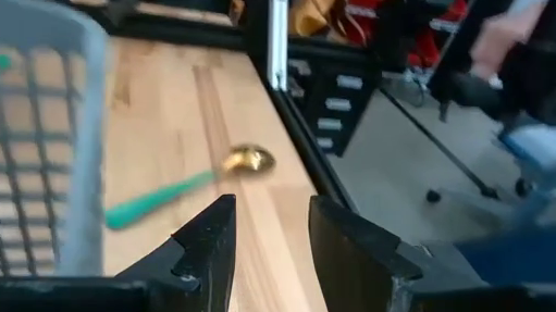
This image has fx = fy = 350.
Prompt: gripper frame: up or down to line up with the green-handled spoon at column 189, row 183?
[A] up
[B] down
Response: [B] down

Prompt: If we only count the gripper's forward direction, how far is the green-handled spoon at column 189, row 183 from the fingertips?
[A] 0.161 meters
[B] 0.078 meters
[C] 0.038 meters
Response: [A] 0.161 meters

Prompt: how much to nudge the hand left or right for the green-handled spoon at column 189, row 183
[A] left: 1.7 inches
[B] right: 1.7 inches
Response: [A] left: 1.7 inches

